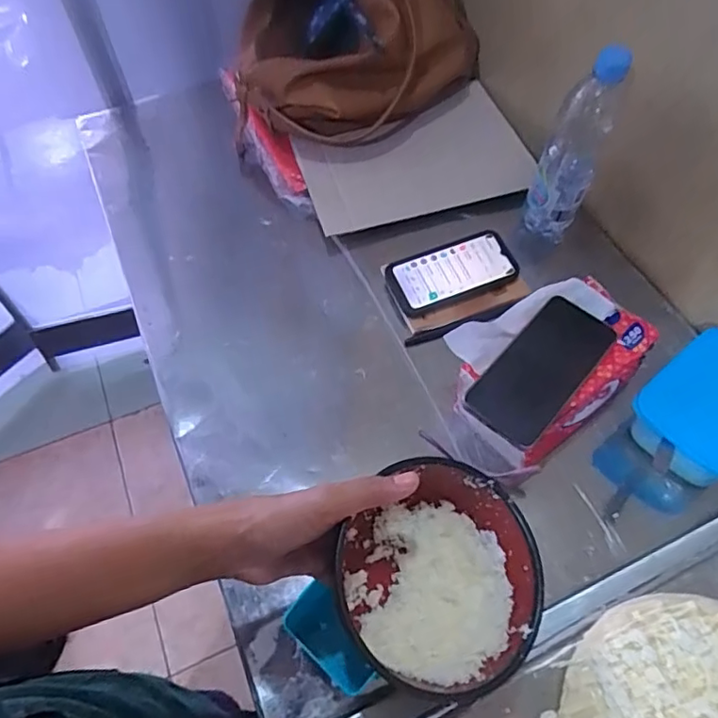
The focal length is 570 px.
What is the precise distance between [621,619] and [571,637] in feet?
0.14

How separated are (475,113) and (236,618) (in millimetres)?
727

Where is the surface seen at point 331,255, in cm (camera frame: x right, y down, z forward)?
(-3.7, -13.7, 75.6)

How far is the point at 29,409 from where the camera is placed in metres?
1.51

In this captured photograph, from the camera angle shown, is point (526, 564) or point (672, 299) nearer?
point (526, 564)

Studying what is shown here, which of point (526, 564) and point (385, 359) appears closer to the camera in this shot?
point (526, 564)

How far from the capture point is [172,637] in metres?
1.16

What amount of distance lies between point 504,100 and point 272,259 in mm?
429

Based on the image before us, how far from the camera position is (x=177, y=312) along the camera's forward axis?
0.70m

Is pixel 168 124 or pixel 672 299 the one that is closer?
pixel 672 299

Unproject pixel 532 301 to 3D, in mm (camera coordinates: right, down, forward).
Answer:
(182, -60, 597)

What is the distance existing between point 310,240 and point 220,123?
0.28 m

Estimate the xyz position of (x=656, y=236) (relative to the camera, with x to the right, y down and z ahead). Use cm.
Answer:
(35.9, -14.8, 68.6)

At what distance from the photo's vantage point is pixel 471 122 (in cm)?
82.5

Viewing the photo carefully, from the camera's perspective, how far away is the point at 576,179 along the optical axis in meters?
0.67

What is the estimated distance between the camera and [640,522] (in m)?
0.60

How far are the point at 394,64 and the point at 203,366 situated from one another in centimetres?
45.9

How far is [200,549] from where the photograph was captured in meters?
0.34

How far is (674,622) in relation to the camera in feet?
1.39

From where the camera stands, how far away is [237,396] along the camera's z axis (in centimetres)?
63.4

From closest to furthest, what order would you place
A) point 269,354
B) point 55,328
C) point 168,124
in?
1. point 269,354
2. point 168,124
3. point 55,328

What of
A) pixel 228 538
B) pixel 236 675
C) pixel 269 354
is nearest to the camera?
pixel 228 538

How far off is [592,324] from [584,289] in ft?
0.15
